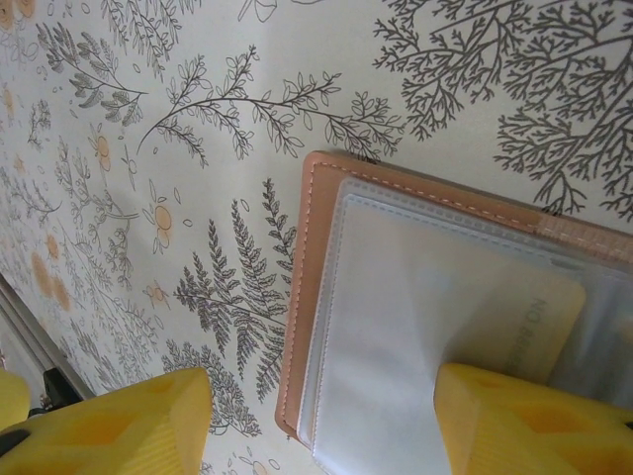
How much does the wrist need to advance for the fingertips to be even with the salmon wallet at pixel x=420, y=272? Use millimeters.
9

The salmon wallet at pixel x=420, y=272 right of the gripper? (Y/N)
Y

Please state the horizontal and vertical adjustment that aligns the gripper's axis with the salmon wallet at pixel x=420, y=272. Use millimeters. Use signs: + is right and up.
(23, 26)

